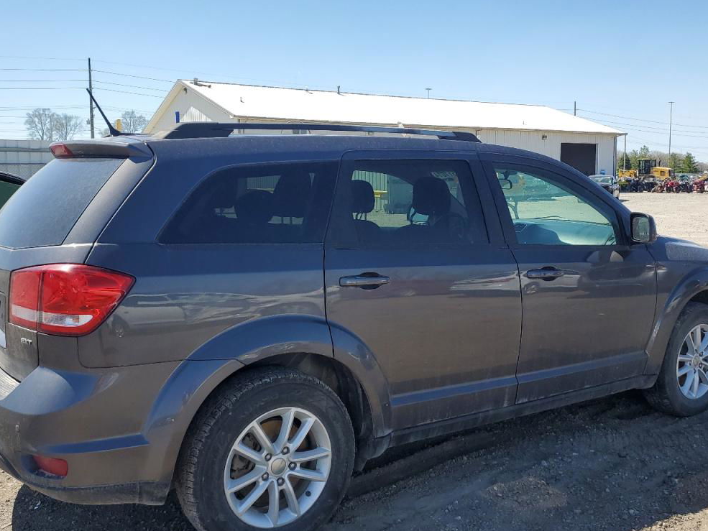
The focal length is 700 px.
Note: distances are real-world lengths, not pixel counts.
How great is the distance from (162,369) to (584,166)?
44142mm

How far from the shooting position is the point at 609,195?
4.46 meters

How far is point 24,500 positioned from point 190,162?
2.04 metres

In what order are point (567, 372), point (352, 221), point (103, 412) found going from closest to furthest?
point (103, 412)
point (352, 221)
point (567, 372)

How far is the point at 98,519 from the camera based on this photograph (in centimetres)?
352

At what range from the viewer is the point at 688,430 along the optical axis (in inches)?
181

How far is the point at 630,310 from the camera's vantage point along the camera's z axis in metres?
4.37

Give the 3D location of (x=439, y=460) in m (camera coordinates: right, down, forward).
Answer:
(0.50, 1.13, 4.13)

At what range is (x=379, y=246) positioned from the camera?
3.46 metres

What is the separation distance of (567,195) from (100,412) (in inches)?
118

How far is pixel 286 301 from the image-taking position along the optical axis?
3119mm

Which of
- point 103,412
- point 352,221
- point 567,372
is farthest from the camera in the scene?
point 567,372

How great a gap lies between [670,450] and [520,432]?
886 millimetres

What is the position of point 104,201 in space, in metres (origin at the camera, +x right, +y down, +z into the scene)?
(-1.04, -0.27, 2.95)

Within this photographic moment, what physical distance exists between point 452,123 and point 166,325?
32.5 m

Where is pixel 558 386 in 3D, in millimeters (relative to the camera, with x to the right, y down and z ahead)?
(1189, 700, 4104)

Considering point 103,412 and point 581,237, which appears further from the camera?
point 581,237

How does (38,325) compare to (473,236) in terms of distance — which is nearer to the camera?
(38,325)

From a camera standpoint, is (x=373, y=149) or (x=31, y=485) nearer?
(x=31, y=485)

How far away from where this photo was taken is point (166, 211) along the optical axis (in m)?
2.97

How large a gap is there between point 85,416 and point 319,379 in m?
1.09

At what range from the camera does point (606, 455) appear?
13.8 ft

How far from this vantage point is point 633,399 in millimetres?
5105
